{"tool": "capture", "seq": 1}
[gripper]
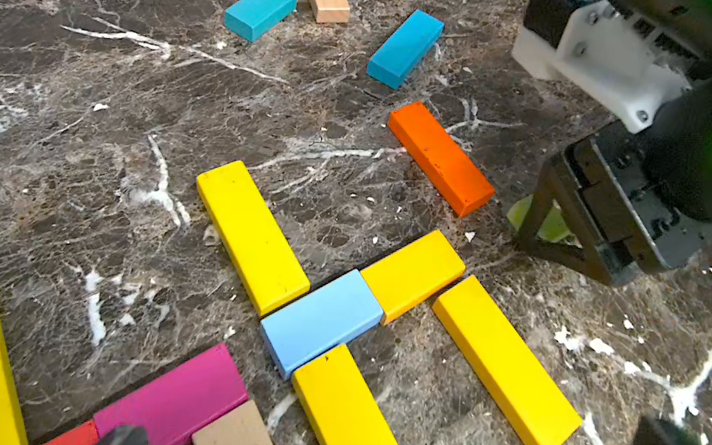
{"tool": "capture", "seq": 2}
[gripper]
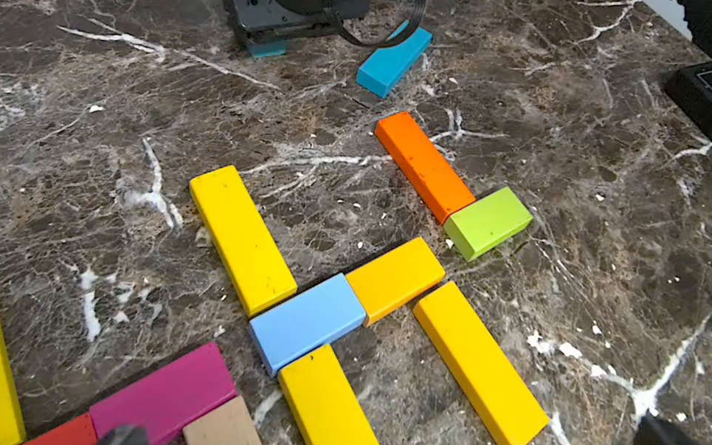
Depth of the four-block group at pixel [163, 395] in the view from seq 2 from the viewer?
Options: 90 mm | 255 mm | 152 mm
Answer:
255 mm
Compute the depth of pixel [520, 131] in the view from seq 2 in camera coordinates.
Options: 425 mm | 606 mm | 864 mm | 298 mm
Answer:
425 mm
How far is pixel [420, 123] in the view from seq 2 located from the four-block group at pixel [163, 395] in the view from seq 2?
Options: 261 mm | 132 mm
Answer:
261 mm
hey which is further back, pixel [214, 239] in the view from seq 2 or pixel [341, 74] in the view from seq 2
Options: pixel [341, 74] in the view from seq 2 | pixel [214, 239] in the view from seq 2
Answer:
pixel [341, 74] in the view from seq 2
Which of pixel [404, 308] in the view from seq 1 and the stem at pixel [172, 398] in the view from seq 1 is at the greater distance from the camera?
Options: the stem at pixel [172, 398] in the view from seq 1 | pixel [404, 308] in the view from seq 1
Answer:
pixel [404, 308] in the view from seq 1
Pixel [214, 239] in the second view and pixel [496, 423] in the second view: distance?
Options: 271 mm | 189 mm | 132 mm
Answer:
189 mm
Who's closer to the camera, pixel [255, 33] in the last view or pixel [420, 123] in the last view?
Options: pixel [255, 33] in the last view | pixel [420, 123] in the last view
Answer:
pixel [255, 33] in the last view
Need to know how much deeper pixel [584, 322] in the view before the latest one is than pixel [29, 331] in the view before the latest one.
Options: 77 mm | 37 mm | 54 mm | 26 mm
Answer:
54 mm
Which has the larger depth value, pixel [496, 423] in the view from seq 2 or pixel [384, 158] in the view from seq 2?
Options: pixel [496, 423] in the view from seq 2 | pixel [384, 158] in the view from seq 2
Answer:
pixel [384, 158] in the view from seq 2
